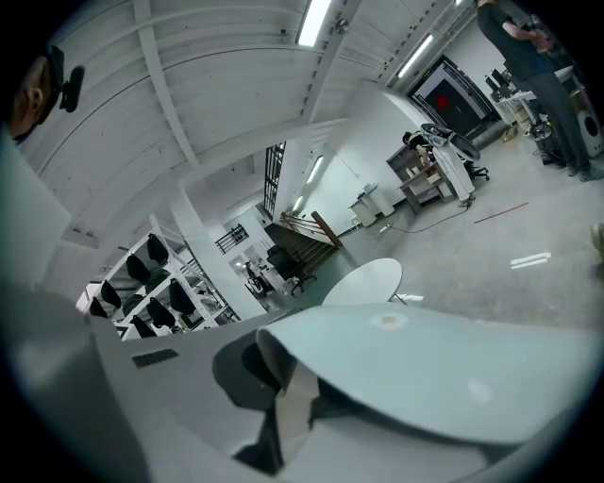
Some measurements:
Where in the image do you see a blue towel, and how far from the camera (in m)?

not in the image

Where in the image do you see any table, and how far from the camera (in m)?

(x=363, y=280), 0.8 meters

